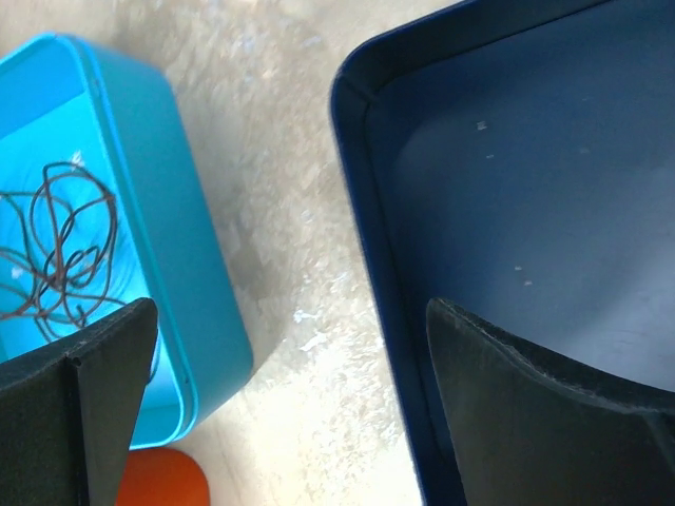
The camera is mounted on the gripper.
Question: Does the blue tray near column 68, row 102 lie closer than 8 cm to the tips of the claw? Yes or no?
Answer: No.

Question: From the jaws, how far left or right is the navy tray near column 534, row 113?
Answer: 9.5 cm to the right.

Question: How far must you still advance to be level with the navy tray near column 534, row 113?
Answer: Approximately 7.4 cm.

